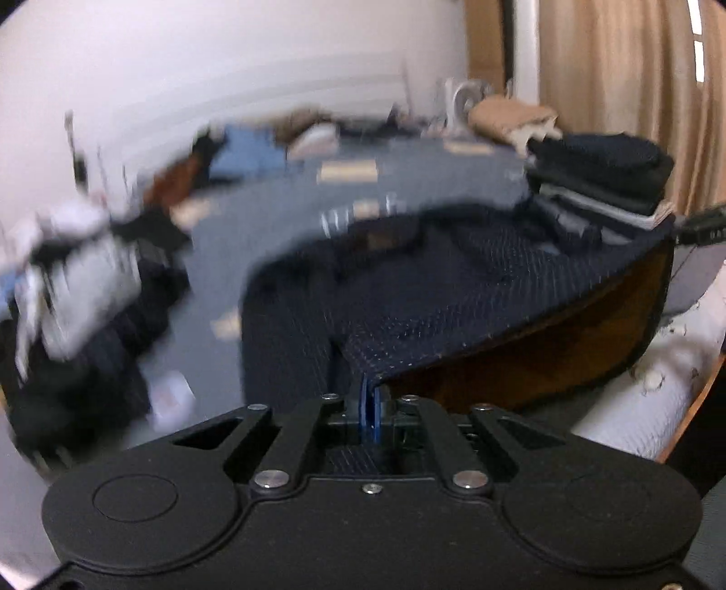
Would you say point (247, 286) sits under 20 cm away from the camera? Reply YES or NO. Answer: NO
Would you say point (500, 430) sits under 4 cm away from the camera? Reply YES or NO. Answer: NO
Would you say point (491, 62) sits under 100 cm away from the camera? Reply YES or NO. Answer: NO
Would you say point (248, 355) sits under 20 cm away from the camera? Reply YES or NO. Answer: NO
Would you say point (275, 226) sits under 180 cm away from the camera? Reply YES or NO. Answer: YES
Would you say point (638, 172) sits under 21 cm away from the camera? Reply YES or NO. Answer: NO
